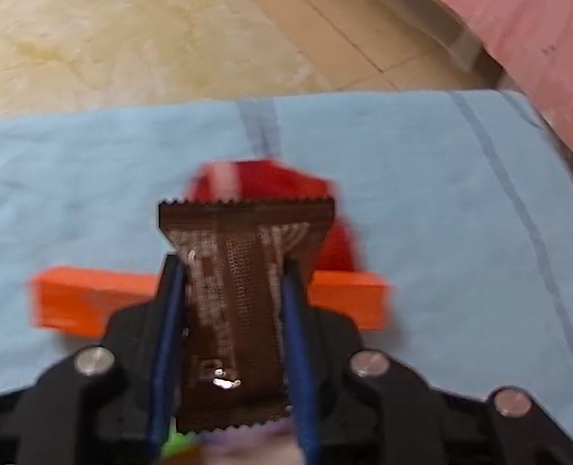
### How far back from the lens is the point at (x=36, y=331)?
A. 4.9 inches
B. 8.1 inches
B. 8.1 inches

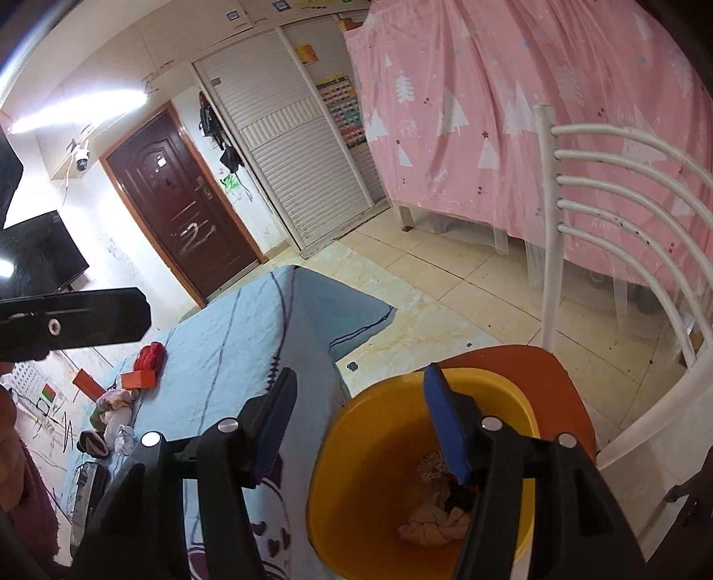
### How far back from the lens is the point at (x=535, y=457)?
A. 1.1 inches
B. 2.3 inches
B. 2.3 inches

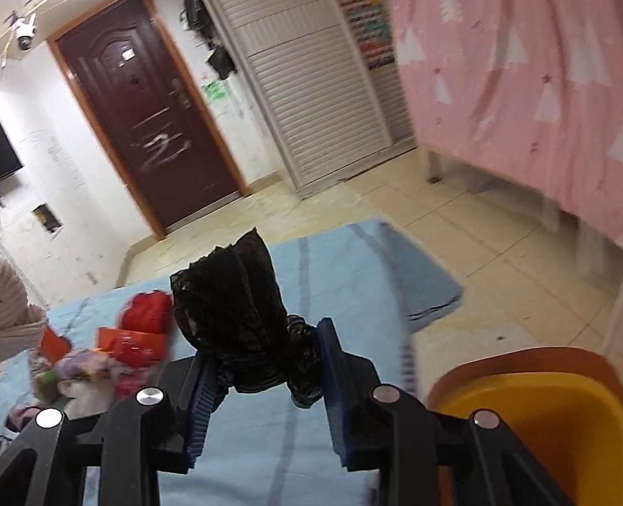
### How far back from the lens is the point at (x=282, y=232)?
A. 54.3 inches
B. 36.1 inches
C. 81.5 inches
C. 81.5 inches

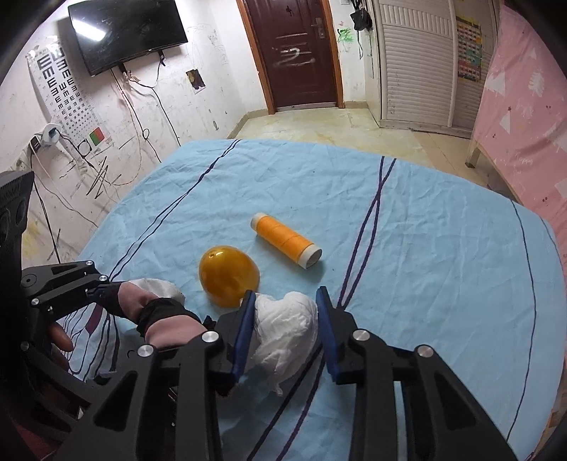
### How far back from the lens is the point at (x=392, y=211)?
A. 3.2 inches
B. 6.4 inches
B. 6.4 inches

